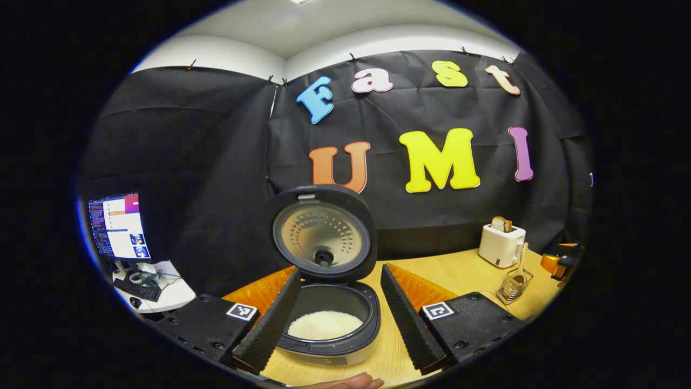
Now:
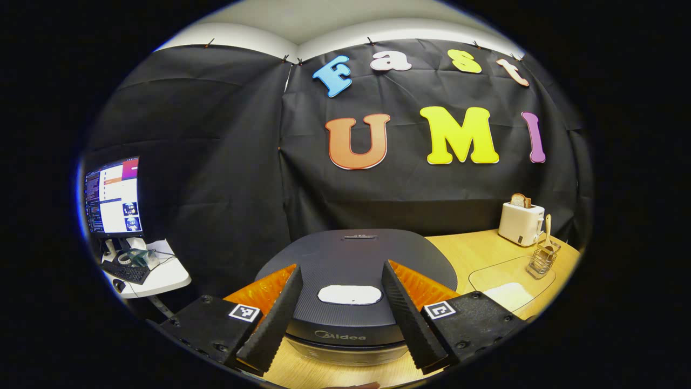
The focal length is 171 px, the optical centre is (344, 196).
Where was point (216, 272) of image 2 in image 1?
[216, 290]
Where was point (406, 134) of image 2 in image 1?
[386, 163]
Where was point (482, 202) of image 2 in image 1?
[462, 226]
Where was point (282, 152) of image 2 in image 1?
[270, 182]
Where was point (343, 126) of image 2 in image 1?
[325, 156]
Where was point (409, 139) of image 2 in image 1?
[388, 168]
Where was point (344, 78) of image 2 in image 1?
[326, 103]
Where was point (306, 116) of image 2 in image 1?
[291, 144]
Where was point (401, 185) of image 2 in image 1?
[380, 214]
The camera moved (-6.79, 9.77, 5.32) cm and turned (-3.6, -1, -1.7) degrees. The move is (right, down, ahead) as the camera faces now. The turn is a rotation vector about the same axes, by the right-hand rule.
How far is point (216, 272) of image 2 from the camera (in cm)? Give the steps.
In image 1: (216, 290)
Lens distortion: too large to triangulate
Depth ≈ 59.2 cm
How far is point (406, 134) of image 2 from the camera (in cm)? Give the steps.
In image 1: (386, 163)
Lens distortion: too large to triangulate
Depth ≈ 66.0 cm
